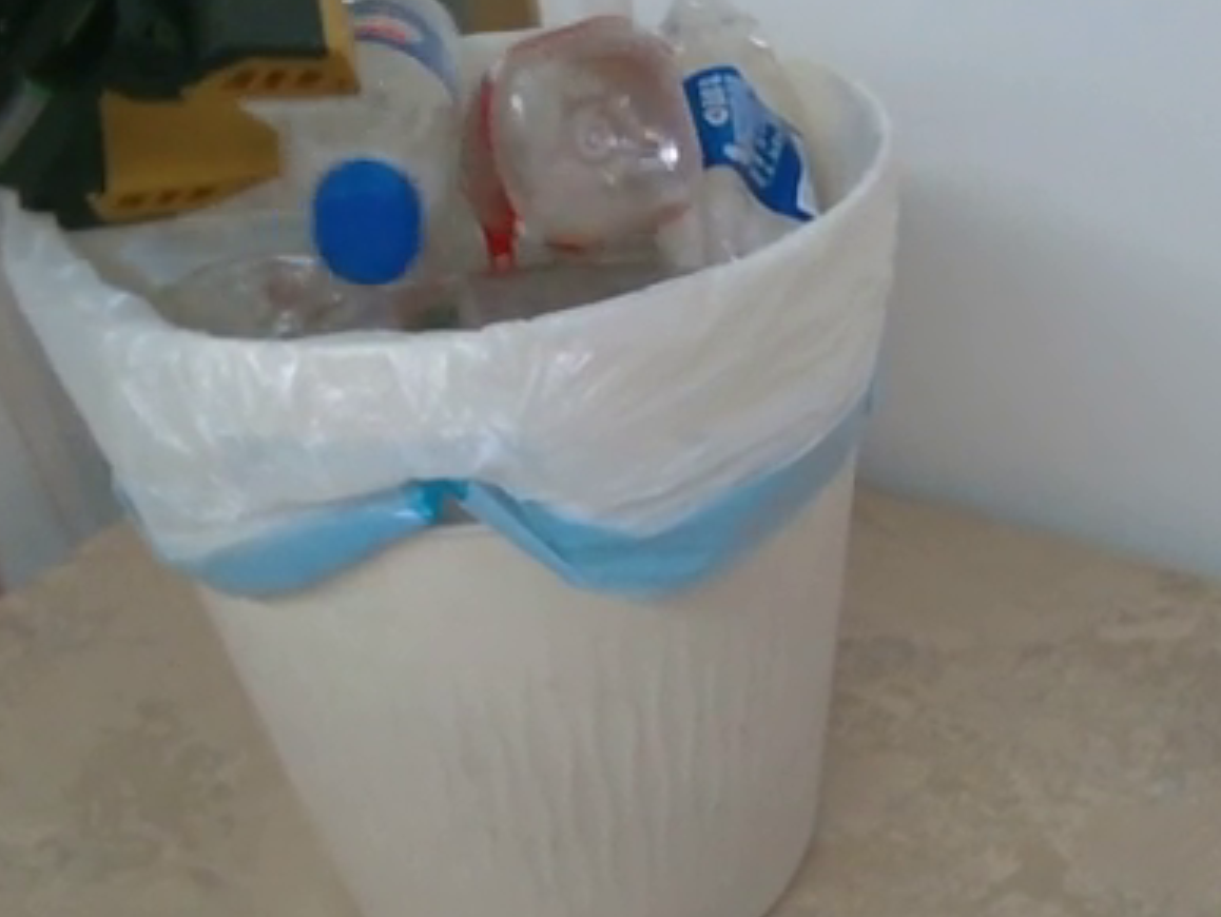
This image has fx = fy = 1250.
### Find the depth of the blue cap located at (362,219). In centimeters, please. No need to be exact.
34 centimeters, roughly.

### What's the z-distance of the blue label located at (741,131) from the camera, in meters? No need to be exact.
About 0.39 meters from the camera.

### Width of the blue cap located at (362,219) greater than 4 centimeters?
No

